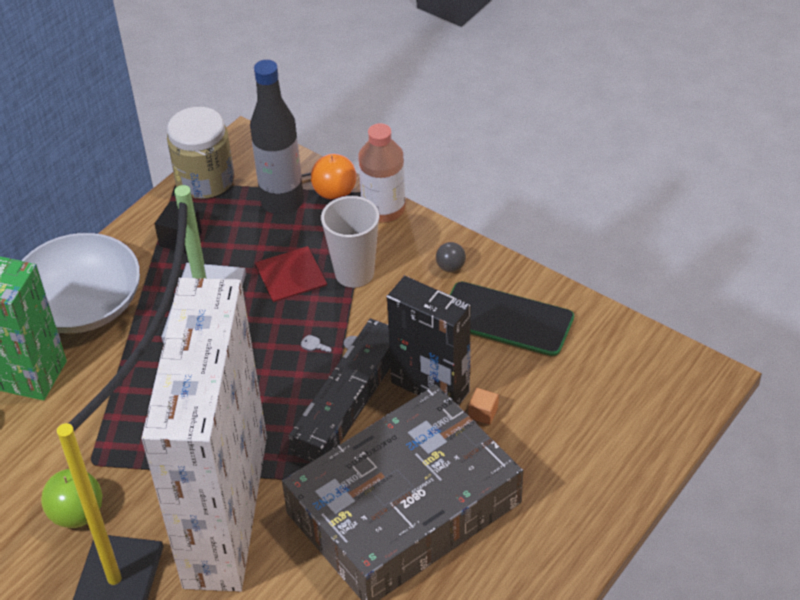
Based on this photo, what's the distance between the bottle near (383, 173) and the ball near (450, 257), in m?
0.14

Please give distance of the cube near (483, 406) from the bowl near (86, 279). In m, please.
0.57

How far back from the lens is the bottle near (383, 173), in m?
1.90

What distance is the ball near (450, 257) from the camera at, in m?
1.88

What depth would a depth sensor at the camera report for the bowl near (86, 279), in m?
1.91

I'd like to know the distance between pixel (187, 491) and pixel (416, 475). In m, please.
0.28

Please report the distance between the lens and pixel (542, 252). In m, please.
3.09

camera to the cube near (483, 406) distance pls
In m, please.
1.72

